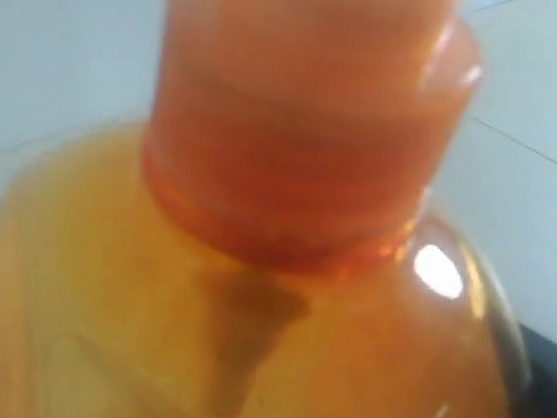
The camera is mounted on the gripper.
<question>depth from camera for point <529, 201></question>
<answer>50.1 cm.</answer>
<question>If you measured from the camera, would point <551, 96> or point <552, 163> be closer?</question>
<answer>Point <552, 163>.</answer>
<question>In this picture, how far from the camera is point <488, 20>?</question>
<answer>82.9 cm.</answer>
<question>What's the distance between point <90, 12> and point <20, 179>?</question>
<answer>12.7 cm.</answer>
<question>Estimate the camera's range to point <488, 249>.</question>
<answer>44.2 cm.</answer>
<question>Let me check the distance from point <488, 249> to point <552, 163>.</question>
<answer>16.2 cm.</answer>
